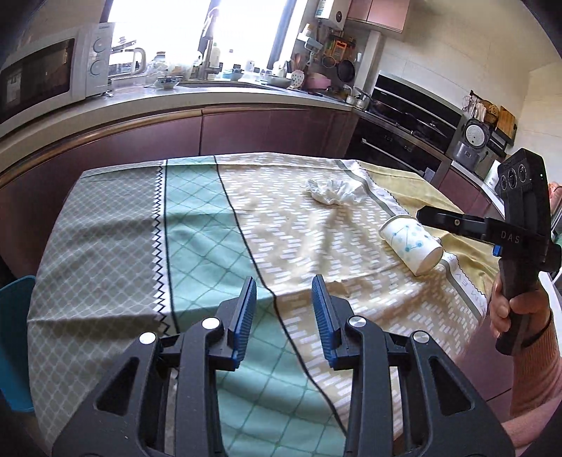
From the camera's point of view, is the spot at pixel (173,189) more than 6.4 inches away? yes
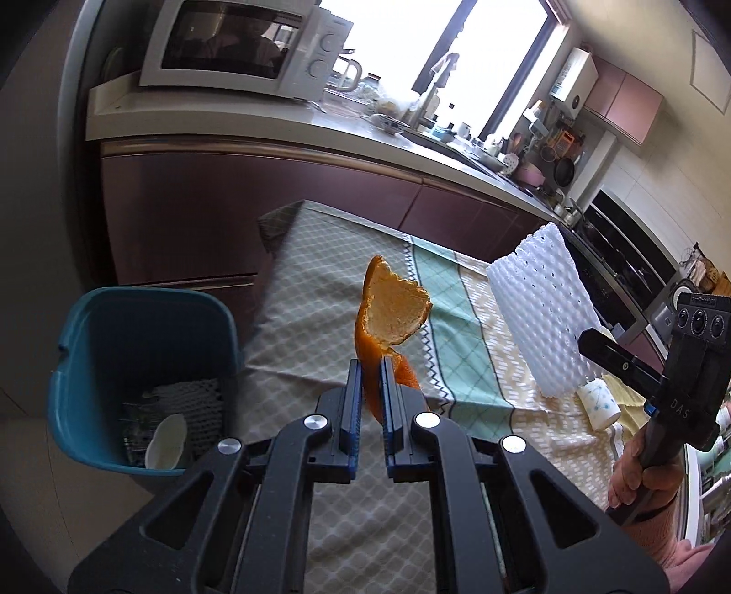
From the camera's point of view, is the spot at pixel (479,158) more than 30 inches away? yes
